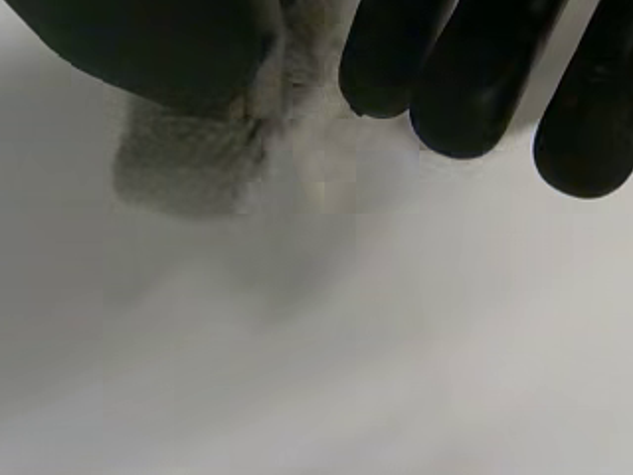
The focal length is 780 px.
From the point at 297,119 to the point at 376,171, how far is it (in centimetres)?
3.2

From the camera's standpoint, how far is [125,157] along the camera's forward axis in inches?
8.13

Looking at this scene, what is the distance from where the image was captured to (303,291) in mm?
229

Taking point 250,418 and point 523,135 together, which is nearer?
point 250,418

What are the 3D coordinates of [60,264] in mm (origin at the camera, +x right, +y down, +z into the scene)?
(-63, 6, 196)

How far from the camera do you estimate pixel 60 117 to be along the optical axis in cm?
20.0

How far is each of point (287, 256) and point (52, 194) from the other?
0.221 ft

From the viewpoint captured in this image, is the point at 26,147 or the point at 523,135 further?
the point at 523,135

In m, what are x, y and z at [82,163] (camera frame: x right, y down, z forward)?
(-0.060, -0.019, 0.201)

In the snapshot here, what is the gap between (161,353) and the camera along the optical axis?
0.678 feet

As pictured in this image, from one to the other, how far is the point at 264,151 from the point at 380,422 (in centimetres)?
8.8

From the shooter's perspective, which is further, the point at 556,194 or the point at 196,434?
the point at 556,194

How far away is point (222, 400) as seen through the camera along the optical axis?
0.213 metres

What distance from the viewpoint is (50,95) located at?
0.199m

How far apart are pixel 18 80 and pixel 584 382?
0.213 meters

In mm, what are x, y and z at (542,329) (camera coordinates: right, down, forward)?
(80, 32, 276)

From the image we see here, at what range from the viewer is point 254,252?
0.730 feet

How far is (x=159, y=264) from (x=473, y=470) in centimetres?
12.1

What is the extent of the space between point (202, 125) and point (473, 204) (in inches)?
3.97

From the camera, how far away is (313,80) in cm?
24.1

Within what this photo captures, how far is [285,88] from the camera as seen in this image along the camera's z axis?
23.5 centimetres
